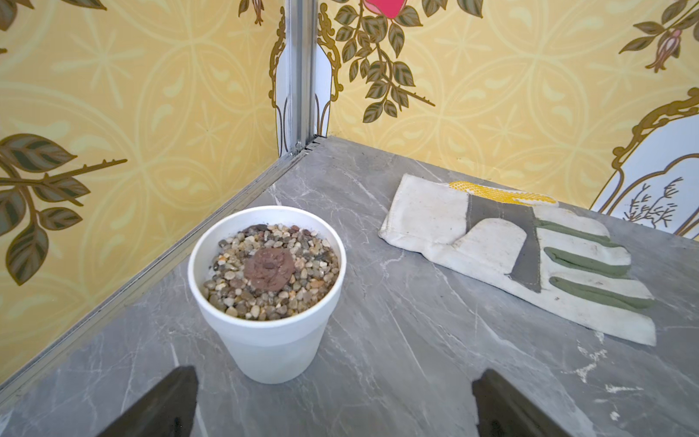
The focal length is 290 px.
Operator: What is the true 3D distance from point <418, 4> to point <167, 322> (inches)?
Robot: ~18.0 in.
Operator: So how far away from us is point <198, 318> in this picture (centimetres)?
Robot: ~23.1 cm.
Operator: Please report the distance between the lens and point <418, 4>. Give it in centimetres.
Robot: ~39.9 cm.
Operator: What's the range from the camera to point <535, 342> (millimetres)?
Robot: ~256 mm.
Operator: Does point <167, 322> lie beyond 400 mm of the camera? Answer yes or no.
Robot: No.
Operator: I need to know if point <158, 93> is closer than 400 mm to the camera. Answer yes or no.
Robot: Yes.
